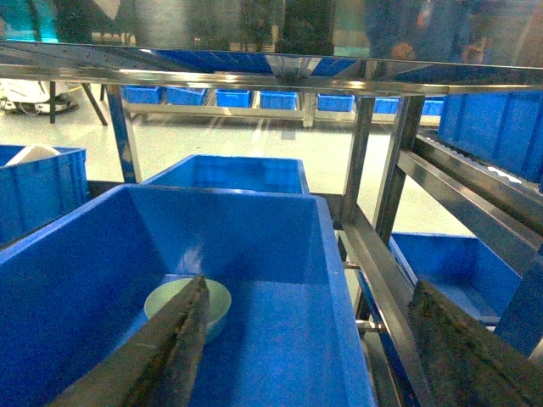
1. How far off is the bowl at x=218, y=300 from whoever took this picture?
0.516 metres
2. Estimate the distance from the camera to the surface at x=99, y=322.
0.492 metres
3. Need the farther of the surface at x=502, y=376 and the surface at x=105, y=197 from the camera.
The surface at x=105, y=197
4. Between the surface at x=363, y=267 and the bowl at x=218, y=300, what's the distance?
0.389 metres
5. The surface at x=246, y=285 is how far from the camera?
0.607 metres
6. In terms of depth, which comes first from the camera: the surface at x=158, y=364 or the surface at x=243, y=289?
The surface at x=158, y=364
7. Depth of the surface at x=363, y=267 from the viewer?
0.778 metres
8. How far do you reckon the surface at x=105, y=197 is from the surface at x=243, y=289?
0.271 metres
